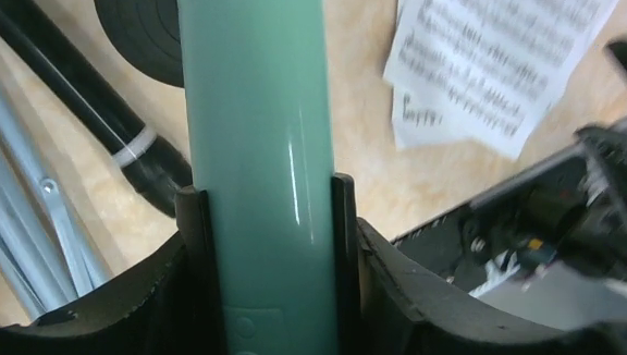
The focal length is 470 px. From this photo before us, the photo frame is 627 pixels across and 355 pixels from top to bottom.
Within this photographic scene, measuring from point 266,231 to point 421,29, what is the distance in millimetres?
402

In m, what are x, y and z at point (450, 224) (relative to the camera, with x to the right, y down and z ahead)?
(0.152, 0.053, 0.540)

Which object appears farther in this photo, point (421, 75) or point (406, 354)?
point (421, 75)

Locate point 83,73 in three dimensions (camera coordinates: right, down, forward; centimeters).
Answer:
(-15.7, -7.1, 30.7)

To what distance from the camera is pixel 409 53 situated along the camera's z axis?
450mm

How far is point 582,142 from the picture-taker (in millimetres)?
269

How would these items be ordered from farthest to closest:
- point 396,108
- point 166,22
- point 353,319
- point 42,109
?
point 396,108 > point 42,109 > point 166,22 > point 353,319

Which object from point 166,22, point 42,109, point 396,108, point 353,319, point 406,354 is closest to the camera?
point 406,354

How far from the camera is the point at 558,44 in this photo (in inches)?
19.93

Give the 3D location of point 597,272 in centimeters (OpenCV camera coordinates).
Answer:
(27.3, 9.2, 47.4)

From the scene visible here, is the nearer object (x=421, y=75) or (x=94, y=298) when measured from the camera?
(x=94, y=298)

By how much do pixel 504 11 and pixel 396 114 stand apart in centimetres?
15.3

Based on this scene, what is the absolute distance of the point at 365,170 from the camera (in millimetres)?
471

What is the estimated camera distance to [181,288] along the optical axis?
0.326 feet

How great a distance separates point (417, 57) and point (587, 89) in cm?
26.0

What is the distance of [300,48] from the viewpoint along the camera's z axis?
0.308ft

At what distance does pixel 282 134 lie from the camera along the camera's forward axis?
0.09 m

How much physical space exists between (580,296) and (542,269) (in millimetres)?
110

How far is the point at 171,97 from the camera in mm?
366

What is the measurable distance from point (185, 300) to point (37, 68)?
10.42 inches

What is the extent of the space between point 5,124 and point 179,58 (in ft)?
0.46

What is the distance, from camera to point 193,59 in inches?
3.72

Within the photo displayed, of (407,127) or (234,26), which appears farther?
(407,127)
